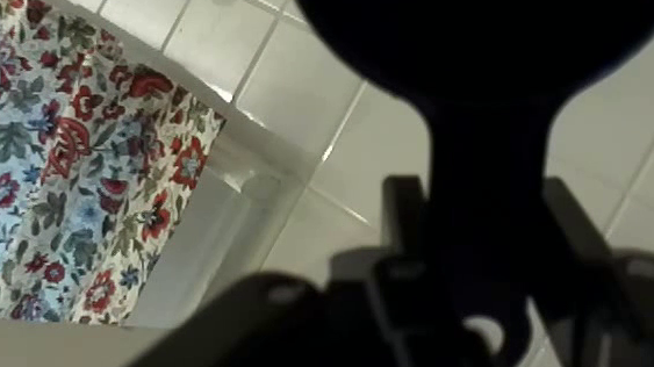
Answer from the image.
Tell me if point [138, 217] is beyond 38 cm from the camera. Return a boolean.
True
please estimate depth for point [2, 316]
77.8 cm.
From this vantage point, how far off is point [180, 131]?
69.7 cm.
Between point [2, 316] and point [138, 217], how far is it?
17.7 cm.
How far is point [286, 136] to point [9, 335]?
29.8 cm.
